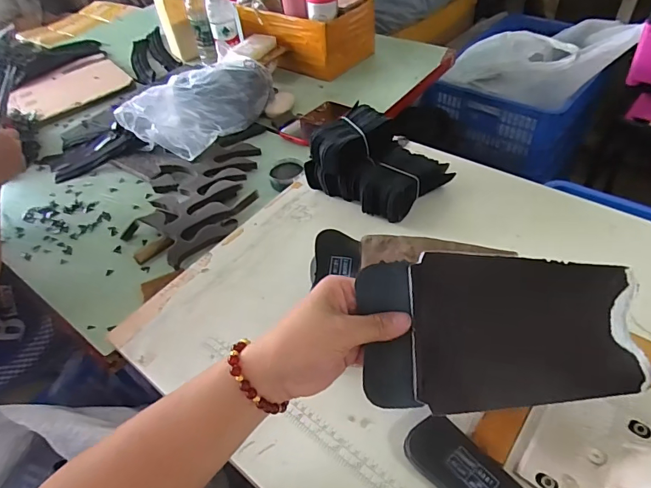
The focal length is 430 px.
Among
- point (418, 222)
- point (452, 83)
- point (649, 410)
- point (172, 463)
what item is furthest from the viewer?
point (452, 83)

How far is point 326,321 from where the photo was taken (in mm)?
304

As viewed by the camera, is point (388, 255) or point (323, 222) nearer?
point (388, 255)

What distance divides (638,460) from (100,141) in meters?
1.00

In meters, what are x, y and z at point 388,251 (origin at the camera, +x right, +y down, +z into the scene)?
(0.067, 0.008, 0.455)

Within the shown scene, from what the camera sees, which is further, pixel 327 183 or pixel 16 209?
pixel 16 209

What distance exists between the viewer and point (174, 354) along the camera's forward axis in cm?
51.2

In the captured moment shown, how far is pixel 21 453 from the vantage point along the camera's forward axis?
622 millimetres

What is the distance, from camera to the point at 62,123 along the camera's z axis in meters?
1.05

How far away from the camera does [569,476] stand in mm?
365

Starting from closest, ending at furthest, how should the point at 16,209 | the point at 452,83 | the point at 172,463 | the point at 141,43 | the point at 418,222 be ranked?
the point at 172,463 → the point at 418,222 → the point at 16,209 → the point at 452,83 → the point at 141,43

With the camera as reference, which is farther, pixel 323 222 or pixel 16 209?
pixel 16 209

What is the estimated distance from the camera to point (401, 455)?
16.00 inches

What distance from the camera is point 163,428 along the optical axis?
0.30m

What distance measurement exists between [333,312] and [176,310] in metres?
0.31

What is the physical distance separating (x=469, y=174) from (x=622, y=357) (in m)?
0.35

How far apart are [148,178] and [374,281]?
2.157 feet

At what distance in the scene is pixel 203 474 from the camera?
32.4cm

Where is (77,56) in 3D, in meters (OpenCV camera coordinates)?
(-0.772, -0.582, 1.342)

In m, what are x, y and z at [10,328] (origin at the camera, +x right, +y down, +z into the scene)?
(-0.536, 0.144, 0.736)

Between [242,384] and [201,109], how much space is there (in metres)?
0.67

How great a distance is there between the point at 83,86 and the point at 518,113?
1.20 metres

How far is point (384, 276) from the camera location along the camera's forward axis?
32.3 centimetres
